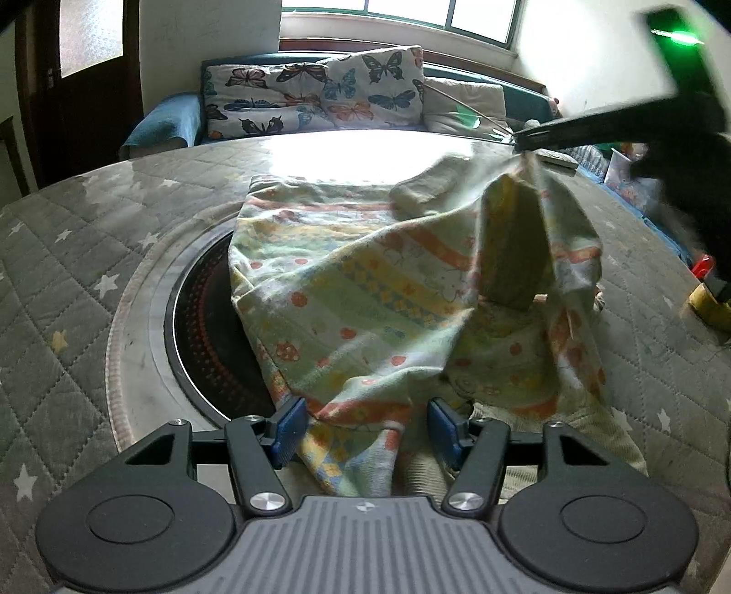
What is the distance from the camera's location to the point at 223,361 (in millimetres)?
190

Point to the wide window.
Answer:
[438, 14]

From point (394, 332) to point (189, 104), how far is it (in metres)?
1.501

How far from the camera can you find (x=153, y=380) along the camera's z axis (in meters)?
0.171

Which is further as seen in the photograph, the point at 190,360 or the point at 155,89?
the point at 155,89

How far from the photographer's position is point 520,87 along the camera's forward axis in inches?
73.20

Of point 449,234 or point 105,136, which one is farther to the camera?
point 105,136

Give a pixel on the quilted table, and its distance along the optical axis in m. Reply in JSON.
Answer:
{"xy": [92, 273], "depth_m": 0.227}

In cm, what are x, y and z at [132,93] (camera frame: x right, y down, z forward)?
(-130.9, -129.1, 124.7)

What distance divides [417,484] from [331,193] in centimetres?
27.6

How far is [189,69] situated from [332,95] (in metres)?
0.819

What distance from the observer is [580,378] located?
174 millimetres

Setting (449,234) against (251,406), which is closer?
(251,406)

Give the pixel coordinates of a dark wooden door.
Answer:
(87, 82)

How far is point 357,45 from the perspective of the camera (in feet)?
5.304

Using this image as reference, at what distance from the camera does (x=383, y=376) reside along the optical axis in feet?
0.563

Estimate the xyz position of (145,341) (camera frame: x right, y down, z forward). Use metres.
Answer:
(-0.142, 0.013, 0.188)

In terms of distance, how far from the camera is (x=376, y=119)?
1534 millimetres

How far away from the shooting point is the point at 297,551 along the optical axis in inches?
1.91

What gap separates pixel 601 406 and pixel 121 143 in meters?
2.372
